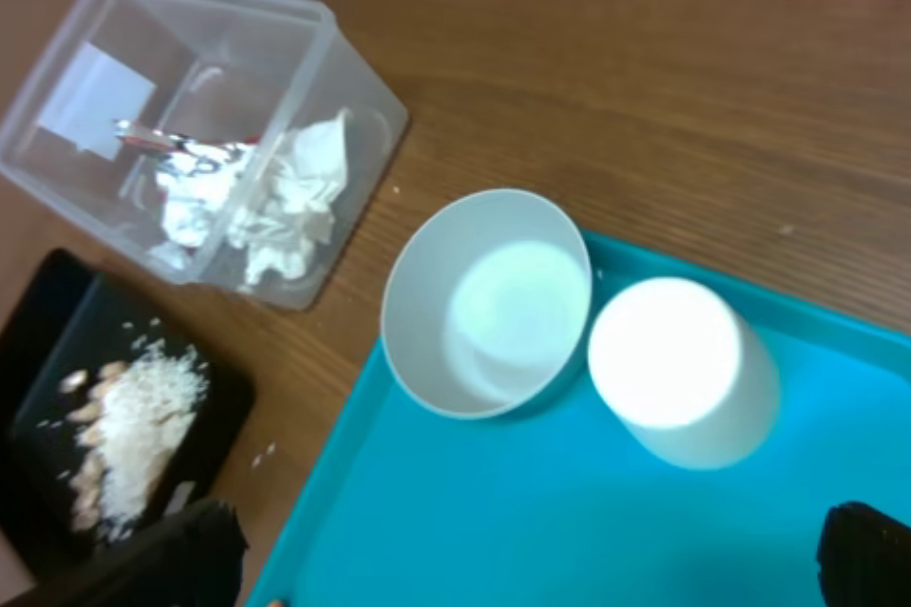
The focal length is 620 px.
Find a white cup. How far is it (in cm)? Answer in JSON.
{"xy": [684, 376], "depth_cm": 21.9}
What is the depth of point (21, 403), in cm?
53.0
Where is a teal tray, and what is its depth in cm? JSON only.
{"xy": [493, 537], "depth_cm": 32.0}
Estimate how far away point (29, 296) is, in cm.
51.7
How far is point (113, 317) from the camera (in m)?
0.514
